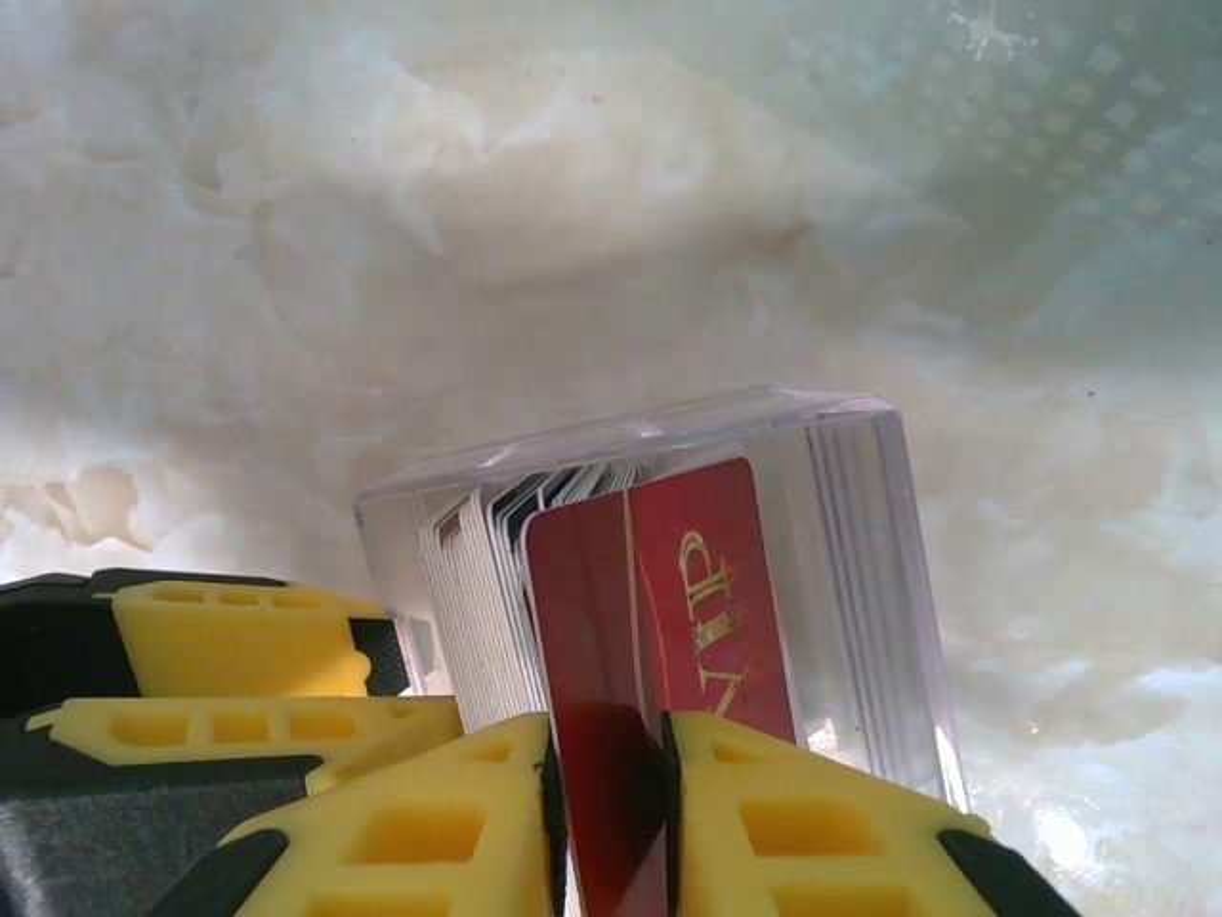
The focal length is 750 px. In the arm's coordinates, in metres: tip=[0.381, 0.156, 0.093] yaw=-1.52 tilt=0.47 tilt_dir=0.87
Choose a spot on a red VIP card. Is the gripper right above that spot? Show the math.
Red VIP card: pixel (652, 591)
Going straight down, the gripper lands at: (616, 750)
Offset right in the image ≈ 0.003 m
Offset up in the image ≈ 0.019 m
Image right, in the arm's axes = (cos(yaw), sin(yaw)) = (cos(-1.52), sin(-1.52)) = (0.051, -0.999)
Image up, in the arm's axes = (-sin(yaw), cos(yaw)) = (0.999, 0.051)
Move = offset right × image right + offset up × image up = 0.003 × (0.051, -0.999) + 0.019 × (0.999, 0.051) = (0.019, -0.002) m
Goal = tip + move = (0.381, 0.156) + (0.019, -0.002) = (0.400, 0.154) m
Distance to move = √(0.019² + (-0.002)²) = 0.019 m
Lined up (within 0.02 m)? 0.019 < 0.02, so yes
